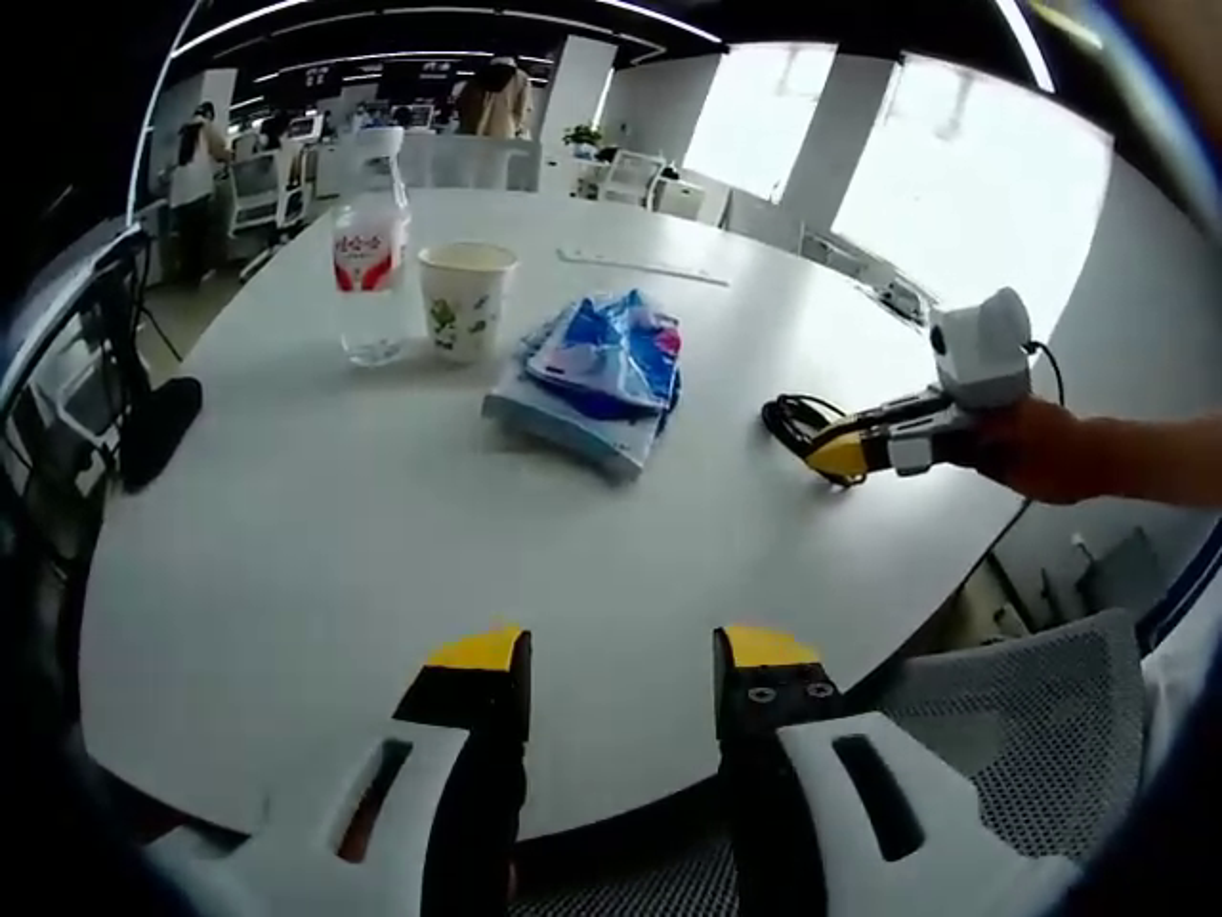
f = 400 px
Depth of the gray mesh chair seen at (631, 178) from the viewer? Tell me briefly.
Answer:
About 276.3 cm from the camera.
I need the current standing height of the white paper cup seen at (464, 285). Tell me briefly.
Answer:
It's 8.0 cm tall.
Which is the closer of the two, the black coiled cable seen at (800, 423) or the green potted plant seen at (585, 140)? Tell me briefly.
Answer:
Closer: the black coiled cable
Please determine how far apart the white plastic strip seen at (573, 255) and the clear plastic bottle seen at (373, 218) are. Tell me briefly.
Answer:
roughly 38.2 cm
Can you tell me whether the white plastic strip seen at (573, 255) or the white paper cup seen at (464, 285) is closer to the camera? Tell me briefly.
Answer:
It looks like the white paper cup is nearer.
